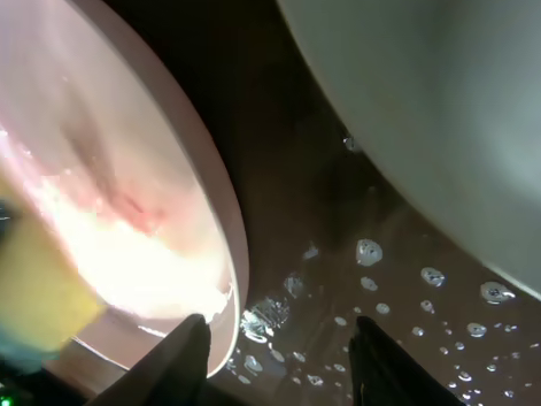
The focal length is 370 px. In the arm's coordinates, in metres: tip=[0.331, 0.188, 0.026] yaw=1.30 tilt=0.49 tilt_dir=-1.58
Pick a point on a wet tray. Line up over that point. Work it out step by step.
Wet tray: pixel (395, 278)
Going straight down, the gripper lands at: (323, 259)
Error right in the picture ≈ 0.022 m
Error up in the picture ≈ 0.002 m
Picture right, in the arm's axes = (cos(yaw), sin(yaw)) = (cos(1.30), sin(1.30)) = (0.267, 0.964)
Picture up, in the arm's axes = (-sin(yaw), cos(yaw)) = (-0.964, 0.267)
Move = error right · picture right + error up · picture up = 0.022 · (0.267, 0.964) + 0.002 · (-0.964, 0.267) = (0.004, 0.022) m
Target = tip + move = (0.331, 0.188) + (0.004, 0.022) = (0.335, 0.210) m
Distance to move = √(0.004² + 0.022²) = 0.022 m
Lined up to begin with (within 0.02 m)? 0.022 ≥ 0.02, so no
